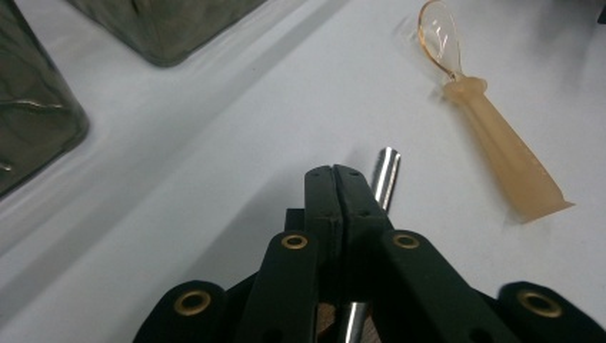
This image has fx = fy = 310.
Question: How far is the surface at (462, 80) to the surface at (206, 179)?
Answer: 0.138 meters

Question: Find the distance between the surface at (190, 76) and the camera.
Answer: 0.137 meters

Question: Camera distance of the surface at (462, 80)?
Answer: 0.162 meters

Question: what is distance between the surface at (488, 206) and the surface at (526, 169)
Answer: 0.024 meters

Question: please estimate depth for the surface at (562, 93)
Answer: 0.195 meters

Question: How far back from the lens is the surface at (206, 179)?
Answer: 0.118 meters

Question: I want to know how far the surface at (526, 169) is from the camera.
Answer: 0.140 meters

